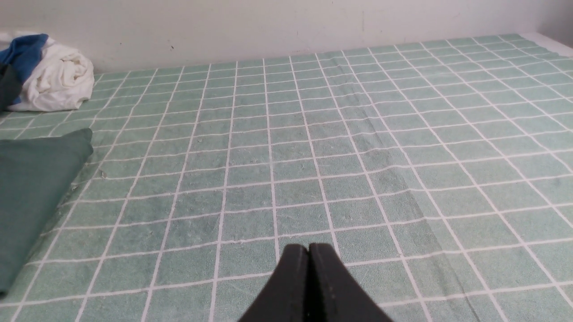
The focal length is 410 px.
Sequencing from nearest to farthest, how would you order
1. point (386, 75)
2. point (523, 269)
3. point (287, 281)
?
point (287, 281), point (523, 269), point (386, 75)

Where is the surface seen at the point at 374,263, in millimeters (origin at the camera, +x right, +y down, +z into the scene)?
(62, 74, 316)

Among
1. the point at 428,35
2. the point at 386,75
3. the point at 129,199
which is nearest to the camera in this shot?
the point at 129,199

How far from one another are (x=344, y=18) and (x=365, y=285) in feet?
1.810

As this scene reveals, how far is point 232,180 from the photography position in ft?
1.392

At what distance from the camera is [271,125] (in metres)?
0.522

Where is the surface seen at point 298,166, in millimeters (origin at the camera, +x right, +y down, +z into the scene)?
(4, -2, 439)

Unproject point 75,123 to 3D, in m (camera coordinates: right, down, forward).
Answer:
(-0.305, -0.063, 0.567)

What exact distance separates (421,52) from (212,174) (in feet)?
1.528

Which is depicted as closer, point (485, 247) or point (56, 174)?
point (485, 247)

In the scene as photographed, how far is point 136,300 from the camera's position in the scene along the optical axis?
0.990 ft

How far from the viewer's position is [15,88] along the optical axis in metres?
0.617

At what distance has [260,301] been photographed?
0.275 feet

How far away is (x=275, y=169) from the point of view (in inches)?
17.21

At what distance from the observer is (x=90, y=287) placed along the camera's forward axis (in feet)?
1.036

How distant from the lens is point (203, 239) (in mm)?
353

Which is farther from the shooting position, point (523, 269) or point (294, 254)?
point (523, 269)

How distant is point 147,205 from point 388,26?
0.546m

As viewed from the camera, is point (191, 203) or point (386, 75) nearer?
point (191, 203)

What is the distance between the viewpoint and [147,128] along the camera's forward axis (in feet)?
1.766

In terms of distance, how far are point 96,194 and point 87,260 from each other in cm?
9.8

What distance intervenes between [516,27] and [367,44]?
27.8cm

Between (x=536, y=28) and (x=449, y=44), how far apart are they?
0.174 metres
